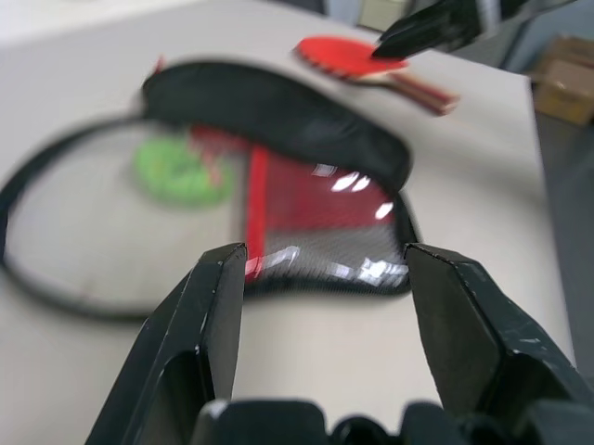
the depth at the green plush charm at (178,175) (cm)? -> The camera is 24.9 centimeters from the green plush charm at (178,175).
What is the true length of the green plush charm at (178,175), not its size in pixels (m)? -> Approximately 0.070 meters.
